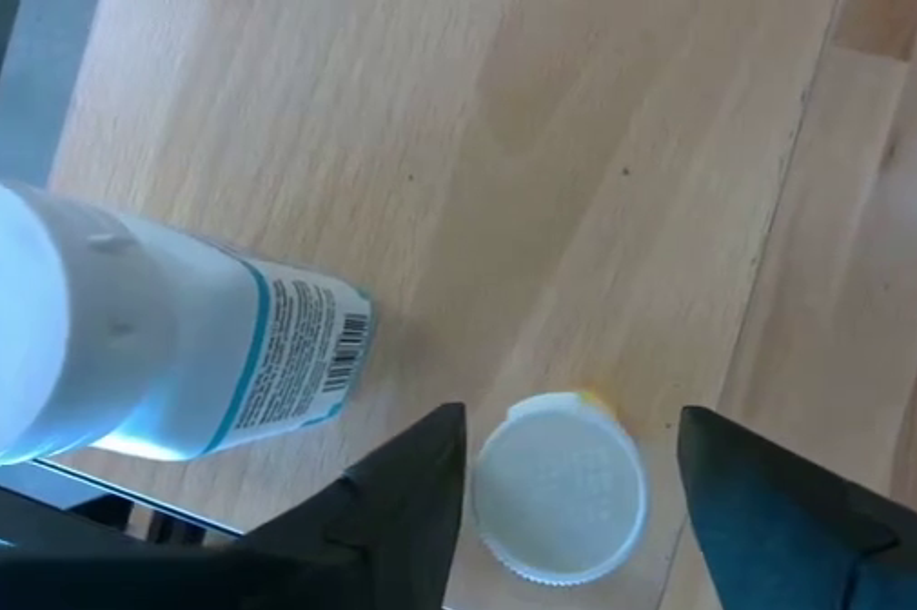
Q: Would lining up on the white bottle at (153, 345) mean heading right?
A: No
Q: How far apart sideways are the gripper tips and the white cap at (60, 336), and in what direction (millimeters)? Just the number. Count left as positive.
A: 69
